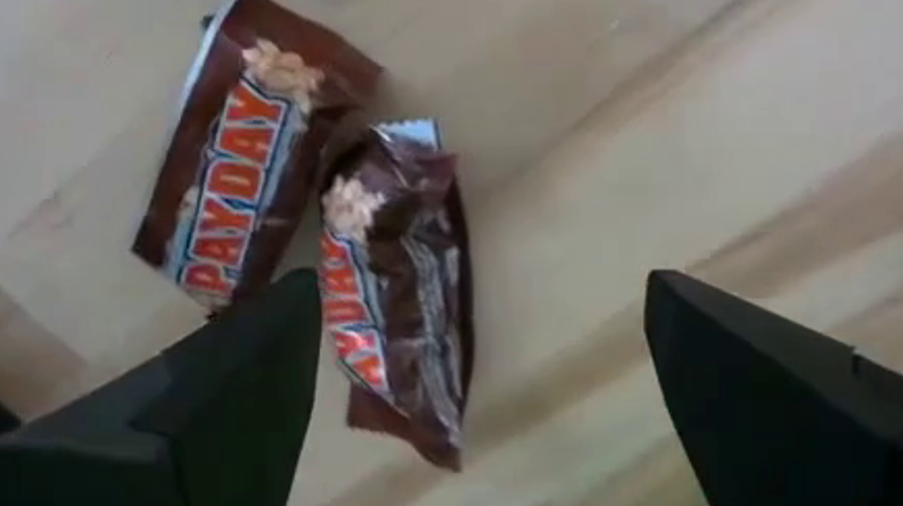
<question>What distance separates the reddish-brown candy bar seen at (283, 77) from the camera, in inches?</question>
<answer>6.1 in</answer>
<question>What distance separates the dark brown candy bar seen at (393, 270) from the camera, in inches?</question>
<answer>6.7 in</answer>
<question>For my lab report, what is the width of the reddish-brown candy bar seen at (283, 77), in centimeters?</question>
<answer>3.6 cm</answer>
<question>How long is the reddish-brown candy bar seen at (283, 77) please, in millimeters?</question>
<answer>73 mm</answer>
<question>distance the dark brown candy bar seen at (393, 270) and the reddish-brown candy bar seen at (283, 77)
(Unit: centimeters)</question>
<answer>5.5 cm</answer>
